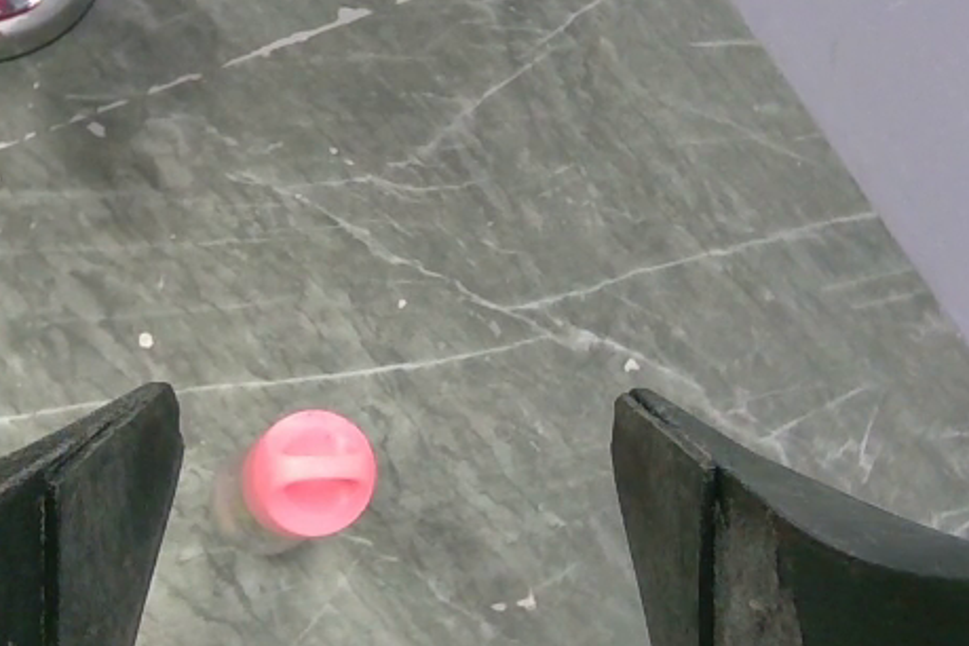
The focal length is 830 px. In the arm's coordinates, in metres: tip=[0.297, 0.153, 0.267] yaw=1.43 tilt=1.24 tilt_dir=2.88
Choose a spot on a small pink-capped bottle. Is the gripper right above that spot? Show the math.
Small pink-capped bottle: at (300, 486)
Spot straight below the gripper: (283, 481)
Error right in the image ≈ 0.006 m
Error up in the image ≈ -0.001 m
Image right, in the arm's axes = (cos(yaw), sin(yaw)) = (cos(1.43), sin(1.43)) = (0.140, 0.990)
Image up, in the arm's axes = (-sin(yaw), cos(yaw)) = (-0.990, 0.140)
Move = error right × image right + error up × image up = 0.006 × (0.140, 0.990) + (-0.001) × (-0.990, 0.140) = (0.002, 0.006) m
Goal = tip + move = (0.297, 0.153) + (0.002, 0.006) = (0.299, 0.159) m
Distance to move = √(0.002² + 0.006²) = 0.006 m
Lined up (within 0.02 m)? 0.006 < 0.02, so yes
